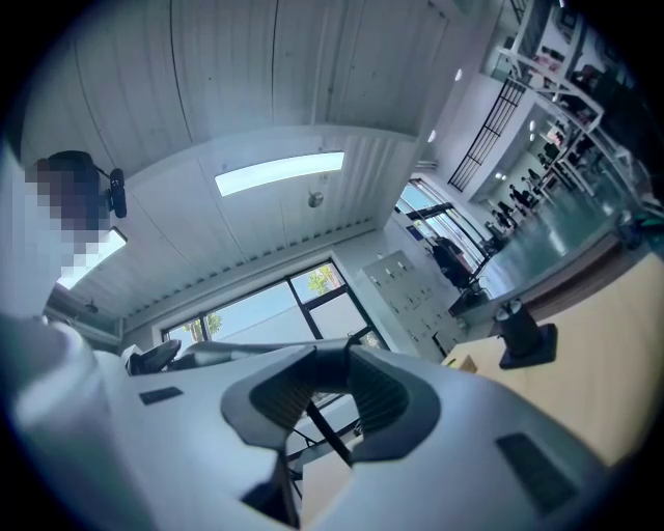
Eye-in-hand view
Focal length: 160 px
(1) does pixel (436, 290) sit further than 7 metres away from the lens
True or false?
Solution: False.
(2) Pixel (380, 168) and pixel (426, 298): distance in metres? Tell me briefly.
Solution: Approximately 2.09 metres.
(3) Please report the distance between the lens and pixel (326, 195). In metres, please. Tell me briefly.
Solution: About 2.12 metres.
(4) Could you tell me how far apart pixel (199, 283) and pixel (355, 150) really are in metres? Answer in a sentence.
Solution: I get 2.98 metres.
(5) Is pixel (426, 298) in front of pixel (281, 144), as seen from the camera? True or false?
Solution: False.
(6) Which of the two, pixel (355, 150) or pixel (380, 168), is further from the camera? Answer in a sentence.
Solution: Pixel (380, 168) is further.
